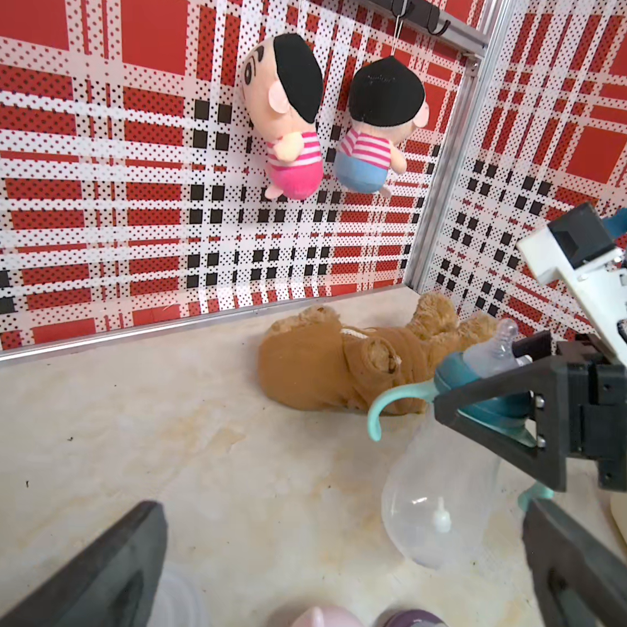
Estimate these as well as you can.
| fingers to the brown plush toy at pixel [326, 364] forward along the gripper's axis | 11.3 inches |
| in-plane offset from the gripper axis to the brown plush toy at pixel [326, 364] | left: 0.6 inches and down: 6.2 inches |
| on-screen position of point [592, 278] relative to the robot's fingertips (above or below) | above |
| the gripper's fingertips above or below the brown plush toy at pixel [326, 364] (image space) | below |
